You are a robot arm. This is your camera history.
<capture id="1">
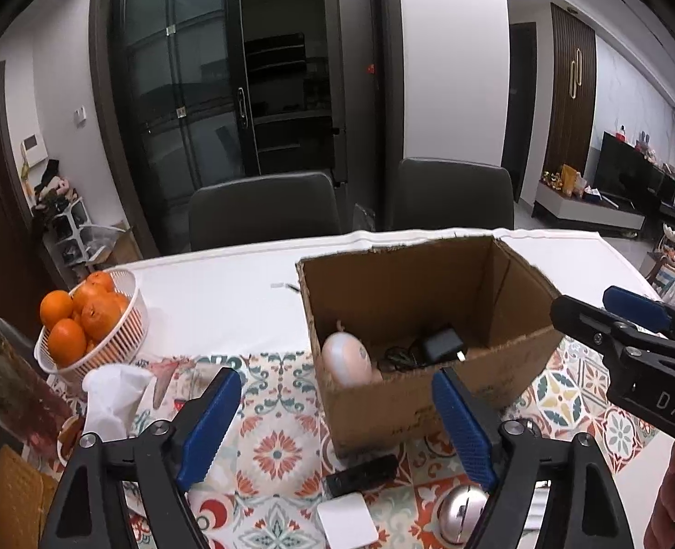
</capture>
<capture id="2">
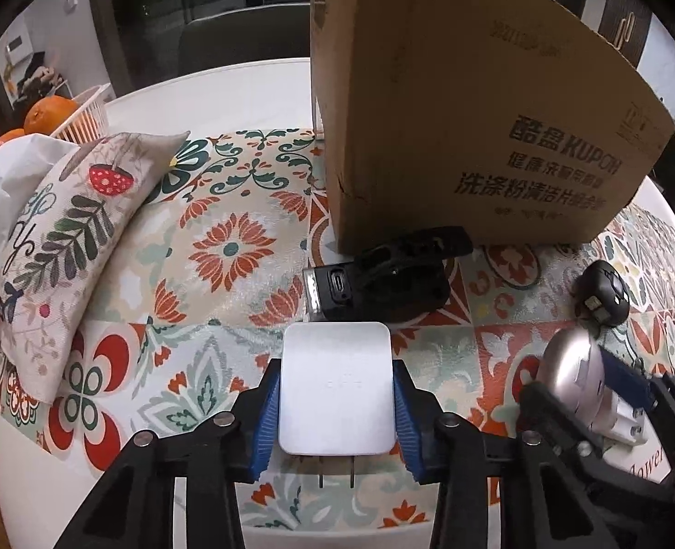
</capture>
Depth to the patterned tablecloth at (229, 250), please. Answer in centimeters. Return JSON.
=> {"estimate_cm": 15.8}
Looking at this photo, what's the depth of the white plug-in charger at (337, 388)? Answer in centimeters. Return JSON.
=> {"estimate_cm": 9.9}
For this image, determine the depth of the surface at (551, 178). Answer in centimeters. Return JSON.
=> {"estimate_cm": 10.7}
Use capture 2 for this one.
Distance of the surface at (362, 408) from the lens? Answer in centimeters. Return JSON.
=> {"estimate_cm": 9.5}
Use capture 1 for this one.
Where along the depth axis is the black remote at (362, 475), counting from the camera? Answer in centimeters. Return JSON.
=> {"estimate_cm": 20.3}
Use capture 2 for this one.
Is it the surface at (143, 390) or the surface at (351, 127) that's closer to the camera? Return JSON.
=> {"estimate": "surface at (351, 127)"}
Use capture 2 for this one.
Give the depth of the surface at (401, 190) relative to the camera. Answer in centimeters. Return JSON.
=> {"estimate_cm": 11.4}
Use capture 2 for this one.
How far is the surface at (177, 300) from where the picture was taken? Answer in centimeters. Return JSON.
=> {"estimate_cm": 13.9}
